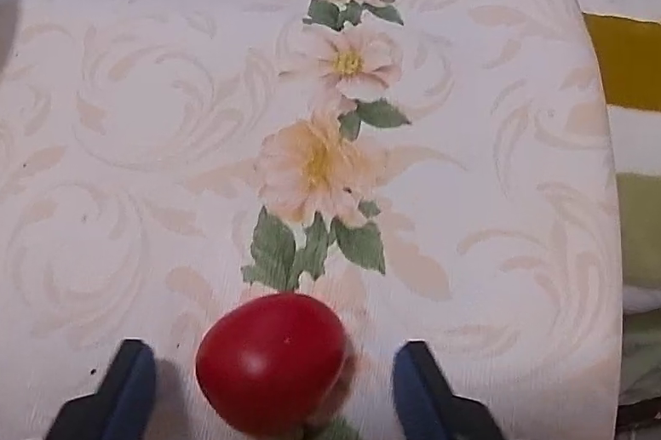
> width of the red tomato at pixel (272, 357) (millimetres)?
34 millimetres
